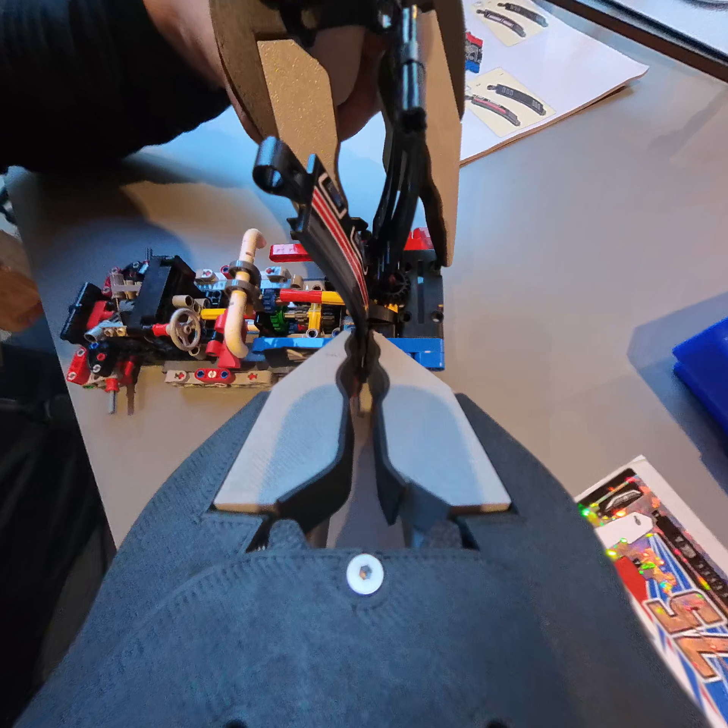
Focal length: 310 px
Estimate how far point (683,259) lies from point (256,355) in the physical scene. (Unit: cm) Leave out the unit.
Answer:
29
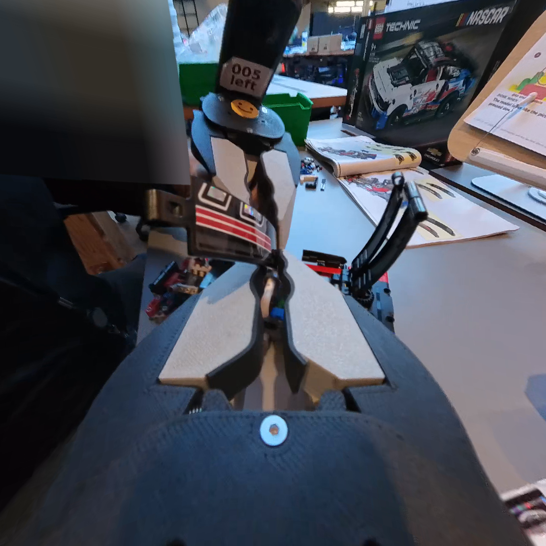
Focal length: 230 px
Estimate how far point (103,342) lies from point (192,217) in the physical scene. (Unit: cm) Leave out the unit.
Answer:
32
